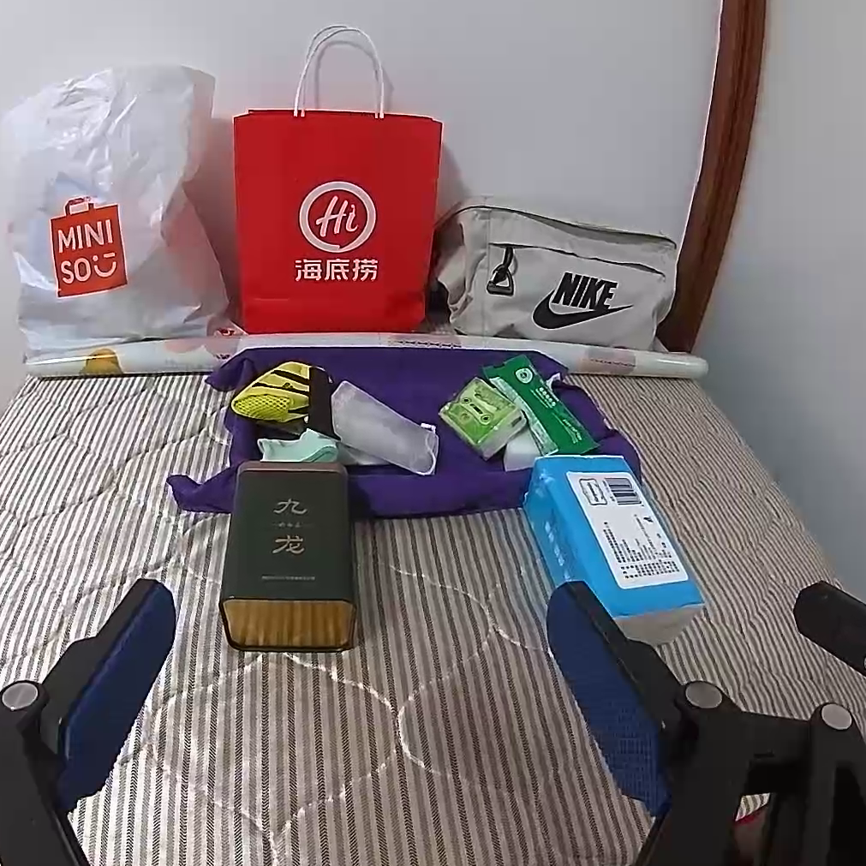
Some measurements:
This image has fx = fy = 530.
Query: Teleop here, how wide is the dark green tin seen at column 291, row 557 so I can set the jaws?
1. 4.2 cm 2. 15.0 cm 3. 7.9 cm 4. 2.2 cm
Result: 3. 7.9 cm
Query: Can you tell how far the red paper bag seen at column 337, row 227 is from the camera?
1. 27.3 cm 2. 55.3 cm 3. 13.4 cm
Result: 2. 55.3 cm
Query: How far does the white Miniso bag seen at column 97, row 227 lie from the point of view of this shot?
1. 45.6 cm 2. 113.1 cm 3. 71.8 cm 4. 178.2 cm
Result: 1. 45.6 cm
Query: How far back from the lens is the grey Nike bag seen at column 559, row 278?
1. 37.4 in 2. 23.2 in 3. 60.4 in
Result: 2. 23.2 in
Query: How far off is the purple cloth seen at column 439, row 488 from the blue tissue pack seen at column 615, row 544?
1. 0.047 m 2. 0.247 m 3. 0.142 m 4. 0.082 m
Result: 3. 0.142 m
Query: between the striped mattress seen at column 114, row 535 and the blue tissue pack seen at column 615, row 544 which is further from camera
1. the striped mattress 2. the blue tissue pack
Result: 1. the striped mattress
